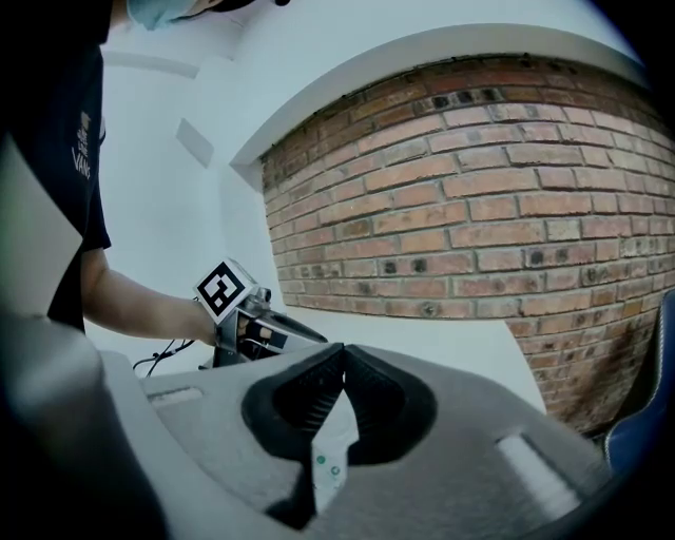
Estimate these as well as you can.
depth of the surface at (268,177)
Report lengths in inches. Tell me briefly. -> About 24.7 in.
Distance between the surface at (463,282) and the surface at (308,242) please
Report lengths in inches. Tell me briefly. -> Looks like 19.4 in.
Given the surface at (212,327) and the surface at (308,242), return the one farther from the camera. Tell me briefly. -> The surface at (308,242) is more distant.
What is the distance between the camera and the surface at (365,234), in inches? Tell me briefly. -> About 17.5 in.
